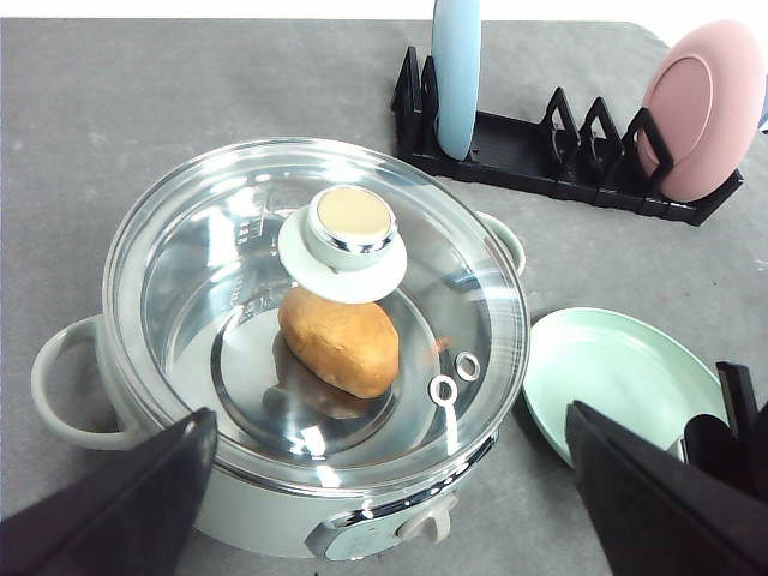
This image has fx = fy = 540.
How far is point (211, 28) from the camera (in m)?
0.691
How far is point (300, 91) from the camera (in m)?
0.661
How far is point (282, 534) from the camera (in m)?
0.290
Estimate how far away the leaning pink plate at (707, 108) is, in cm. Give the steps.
Real span ≈ 18.5 cm
Opposite edges: (703, 25), (703, 197)
Span in the image = 197 − 25 = 172 px
Depth = focal length × real span ÷ span in the image = 540 × 18.5 ÷ 172 = 58.1 cm
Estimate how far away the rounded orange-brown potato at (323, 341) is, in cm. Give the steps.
Real span ≈ 8.2 cm
Opposite edges: (281, 332), (398, 357)
Span in the image = √((398 − 281)² + (357 − 332)²) = 120 px
Depth = focal length × real span ÷ span in the image = 540 × 8.2 ÷ 120 = 36.9 cm
